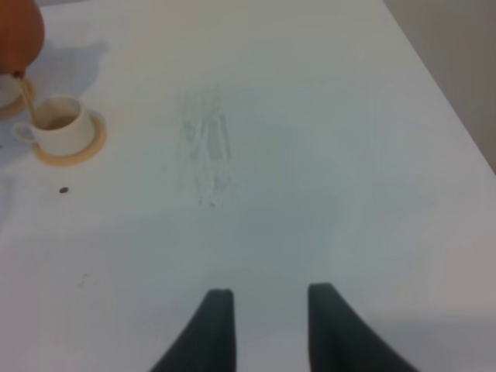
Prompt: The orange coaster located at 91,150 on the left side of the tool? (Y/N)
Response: Y

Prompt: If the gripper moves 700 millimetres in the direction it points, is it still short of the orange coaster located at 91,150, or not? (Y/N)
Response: N

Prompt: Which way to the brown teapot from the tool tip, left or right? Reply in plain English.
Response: Aligning the TCP with the brown teapot requires a shift to the left.

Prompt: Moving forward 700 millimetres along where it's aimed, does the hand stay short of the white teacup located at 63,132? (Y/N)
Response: N

